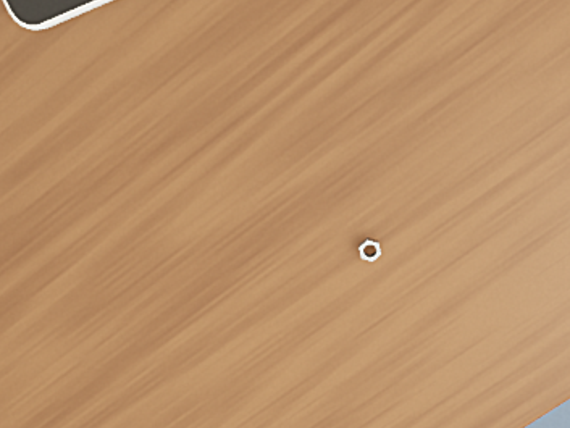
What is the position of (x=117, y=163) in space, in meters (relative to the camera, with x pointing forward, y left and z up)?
(0.364, 0.077, 0.023)

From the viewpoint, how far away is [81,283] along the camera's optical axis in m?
0.381

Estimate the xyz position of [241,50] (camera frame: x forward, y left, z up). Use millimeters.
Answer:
(346, 19, 72)

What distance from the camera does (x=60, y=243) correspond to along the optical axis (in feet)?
1.235

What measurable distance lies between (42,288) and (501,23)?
0.820ft

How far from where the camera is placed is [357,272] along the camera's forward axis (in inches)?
14.50

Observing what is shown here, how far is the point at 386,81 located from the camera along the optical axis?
13.53 inches

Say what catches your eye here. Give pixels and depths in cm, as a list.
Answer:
- nut (370, 255): 36.2 cm

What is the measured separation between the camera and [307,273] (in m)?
0.371

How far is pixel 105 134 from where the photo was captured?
361mm

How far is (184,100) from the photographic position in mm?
354

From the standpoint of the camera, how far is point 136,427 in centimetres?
40.0
